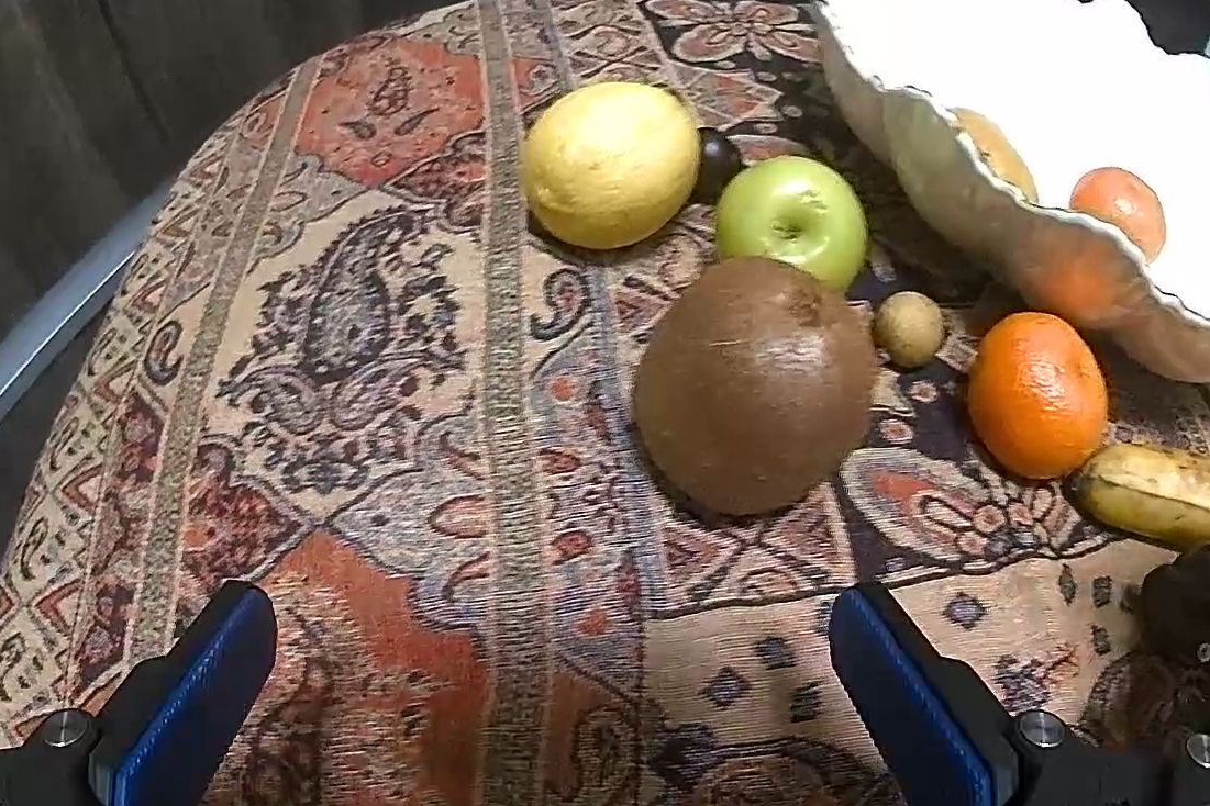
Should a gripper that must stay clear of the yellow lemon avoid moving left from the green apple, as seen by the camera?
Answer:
Yes.
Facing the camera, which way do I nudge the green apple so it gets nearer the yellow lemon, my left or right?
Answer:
Right.
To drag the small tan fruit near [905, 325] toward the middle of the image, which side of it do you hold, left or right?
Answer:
Left.
